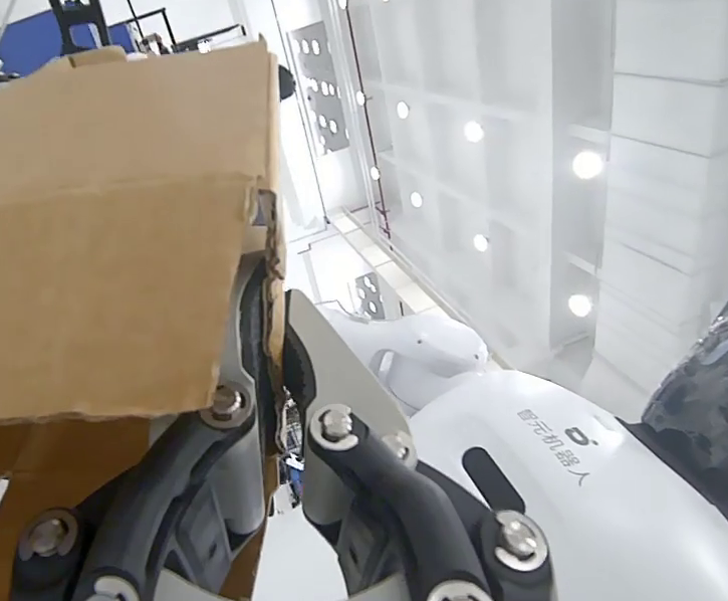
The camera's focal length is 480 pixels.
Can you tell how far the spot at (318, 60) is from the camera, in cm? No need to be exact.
654 centimetres

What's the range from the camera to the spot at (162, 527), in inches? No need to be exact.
3 inches

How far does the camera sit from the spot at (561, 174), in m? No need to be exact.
4.86 metres

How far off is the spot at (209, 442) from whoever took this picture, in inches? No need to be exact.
3 inches

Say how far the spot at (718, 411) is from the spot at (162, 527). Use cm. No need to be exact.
55 centimetres

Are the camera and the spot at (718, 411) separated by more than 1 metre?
no

